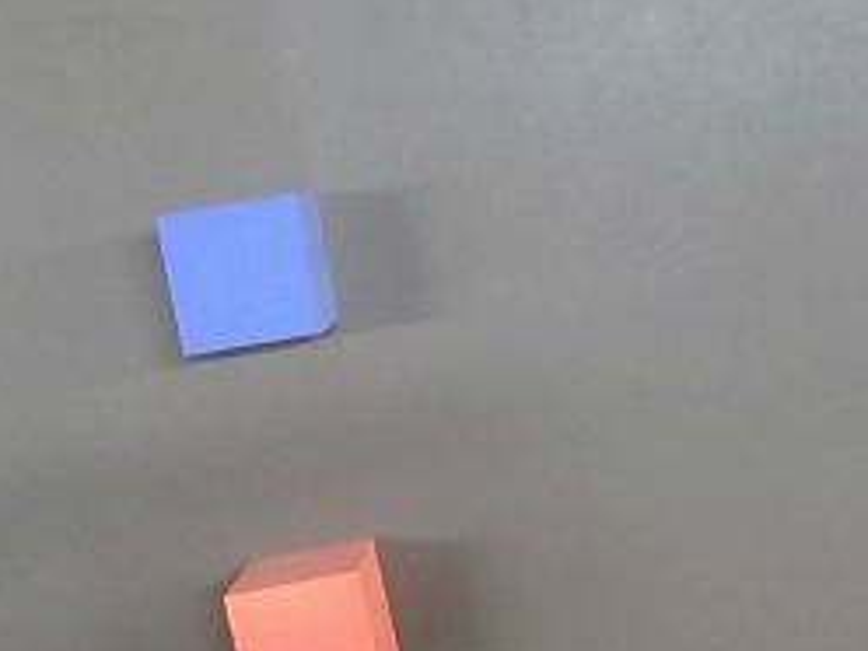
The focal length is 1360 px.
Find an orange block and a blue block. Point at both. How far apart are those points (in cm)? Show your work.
Orange block: pixel (313, 631), depth ≈ 60.6 cm
Blue block: pixel (250, 274), depth ≈ 57.2 cm
Offset across the image ≈ 15.7 cm
Depth offset = 60.6 - 57.2 = 3.4 cm
Distance = √(offset across the image² + depth offset²) = √(15.7² + 3.4²) = 16.1 cm
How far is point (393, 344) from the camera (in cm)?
63.8
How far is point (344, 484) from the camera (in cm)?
65.2
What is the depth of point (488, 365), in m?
0.64
